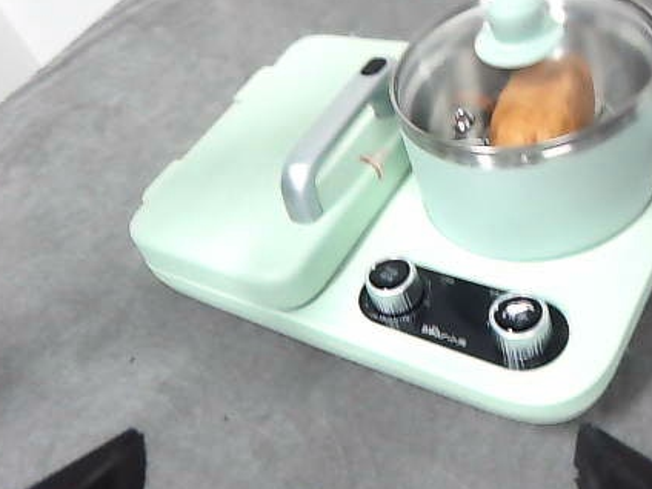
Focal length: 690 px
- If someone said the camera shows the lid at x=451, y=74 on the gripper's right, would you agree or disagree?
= agree
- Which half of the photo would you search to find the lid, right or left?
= right
